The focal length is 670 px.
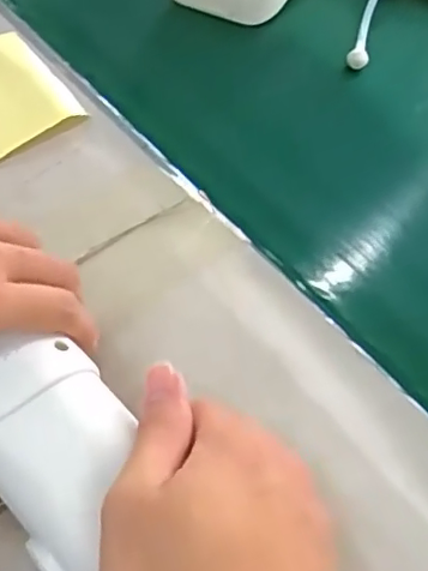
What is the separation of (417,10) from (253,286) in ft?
1.13

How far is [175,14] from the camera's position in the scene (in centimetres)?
51.8

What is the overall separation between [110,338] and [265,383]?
8.1 cm

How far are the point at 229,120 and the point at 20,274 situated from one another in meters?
0.38

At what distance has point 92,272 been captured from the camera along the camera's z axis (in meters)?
0.36

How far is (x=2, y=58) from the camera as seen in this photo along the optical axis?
0.43 m

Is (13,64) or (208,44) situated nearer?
(13,64)

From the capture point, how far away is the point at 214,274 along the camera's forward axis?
36.4cm

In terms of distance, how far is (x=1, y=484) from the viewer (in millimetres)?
249

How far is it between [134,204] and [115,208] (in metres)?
0.01

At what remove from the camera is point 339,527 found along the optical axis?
0.988 feet

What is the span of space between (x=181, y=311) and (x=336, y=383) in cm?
8.5

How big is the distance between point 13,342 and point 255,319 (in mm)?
136

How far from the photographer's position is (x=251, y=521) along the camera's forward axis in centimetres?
21.4

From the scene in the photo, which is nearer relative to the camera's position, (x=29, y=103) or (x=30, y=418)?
(x=30, y=418)

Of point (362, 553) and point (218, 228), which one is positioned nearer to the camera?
point (362, 553)

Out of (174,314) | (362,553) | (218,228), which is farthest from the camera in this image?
(218,228)

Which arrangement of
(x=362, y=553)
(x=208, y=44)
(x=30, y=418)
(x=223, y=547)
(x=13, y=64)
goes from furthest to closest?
(x=208, y=44), (x=13, y=64), (x=362, y=553), (x=30, y=418), (x=223, y=547)

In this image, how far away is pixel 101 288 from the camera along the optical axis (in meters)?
0.35

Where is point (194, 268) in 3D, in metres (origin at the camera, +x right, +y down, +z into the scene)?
(-0.011, -0.010, 0.365)

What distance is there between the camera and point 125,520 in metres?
0.21

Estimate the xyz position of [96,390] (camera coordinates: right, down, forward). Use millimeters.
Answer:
(-48, 43, 268)

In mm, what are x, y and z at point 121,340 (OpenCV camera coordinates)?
(-48, 28, 342)
